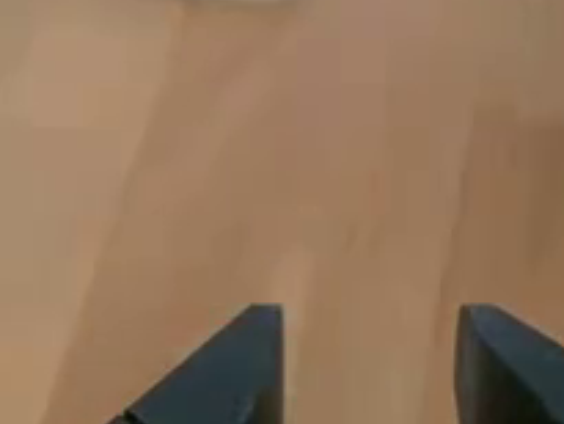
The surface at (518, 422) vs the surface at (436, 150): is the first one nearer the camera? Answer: yep
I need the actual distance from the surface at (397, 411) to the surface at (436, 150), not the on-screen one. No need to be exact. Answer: That's roughly 3 inches.
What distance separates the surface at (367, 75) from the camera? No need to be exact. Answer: Roughly 11 inches.
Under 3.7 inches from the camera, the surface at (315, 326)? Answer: nope
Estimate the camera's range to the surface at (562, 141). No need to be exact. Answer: 10 inches, roughly.
